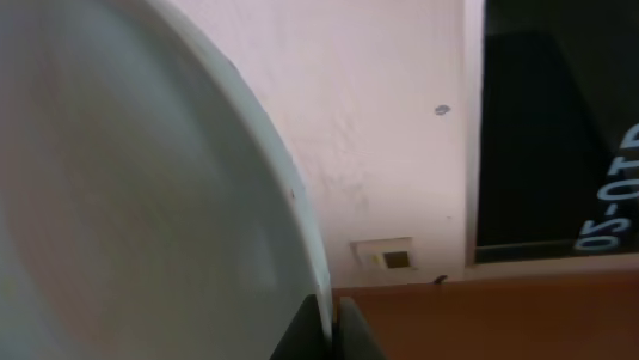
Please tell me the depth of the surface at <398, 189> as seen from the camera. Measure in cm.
Approximately 67.3 cm.

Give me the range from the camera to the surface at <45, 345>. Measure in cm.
Approximately 14.5 cm.

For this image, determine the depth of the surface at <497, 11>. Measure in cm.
Approximately 42.2 cm.

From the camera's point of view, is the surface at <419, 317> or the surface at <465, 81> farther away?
The surface at <419, 317>.

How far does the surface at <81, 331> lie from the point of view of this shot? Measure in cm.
Approximately 14.1 cm.

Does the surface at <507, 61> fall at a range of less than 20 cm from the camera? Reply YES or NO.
NO.

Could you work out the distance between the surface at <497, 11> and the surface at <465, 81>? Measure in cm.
Approximately 9.4 cm.

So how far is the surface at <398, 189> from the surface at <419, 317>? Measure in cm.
Approximately 40.4 cm.

